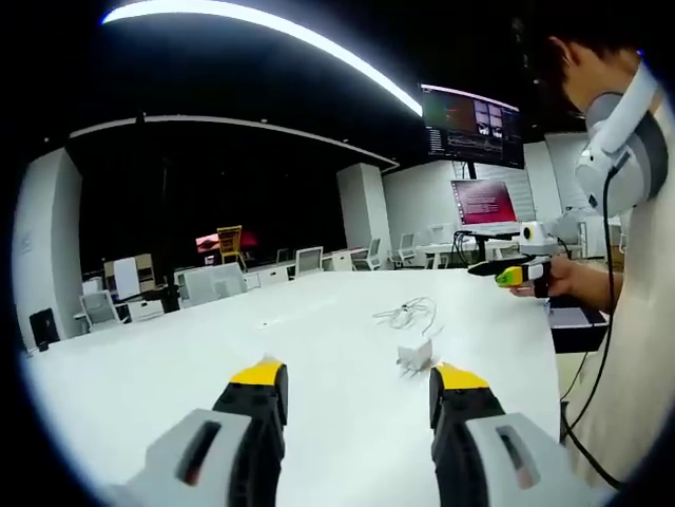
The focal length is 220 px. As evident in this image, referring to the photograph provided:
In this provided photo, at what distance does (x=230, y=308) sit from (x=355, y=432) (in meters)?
0.747

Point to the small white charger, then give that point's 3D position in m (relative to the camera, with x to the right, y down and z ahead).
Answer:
[415,355], at (0.076, 0.118, 0.254)

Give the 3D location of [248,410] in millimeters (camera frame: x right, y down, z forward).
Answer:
(-39, 54, 61)

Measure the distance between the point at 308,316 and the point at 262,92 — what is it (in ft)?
8.620

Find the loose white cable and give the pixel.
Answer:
(405, 313)

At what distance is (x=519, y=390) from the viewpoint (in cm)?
16.2

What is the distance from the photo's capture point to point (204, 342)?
42.6 centimetres

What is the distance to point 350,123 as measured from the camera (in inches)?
121.92

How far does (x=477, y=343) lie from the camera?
0.289 meters

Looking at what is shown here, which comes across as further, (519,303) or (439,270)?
(439,270)

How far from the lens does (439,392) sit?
8.3 cm

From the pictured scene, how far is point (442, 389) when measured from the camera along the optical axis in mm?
82

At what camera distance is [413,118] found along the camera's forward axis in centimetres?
324.0

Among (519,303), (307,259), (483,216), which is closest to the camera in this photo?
(519,303)

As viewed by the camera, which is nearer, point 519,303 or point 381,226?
point 519,303

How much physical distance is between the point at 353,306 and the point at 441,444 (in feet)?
1.812

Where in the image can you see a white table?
(158, 371)

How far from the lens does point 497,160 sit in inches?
32.53

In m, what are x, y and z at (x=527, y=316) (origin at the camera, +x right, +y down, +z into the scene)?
(0.325, 0.103, 0.315)

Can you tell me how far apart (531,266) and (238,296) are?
3.661ft
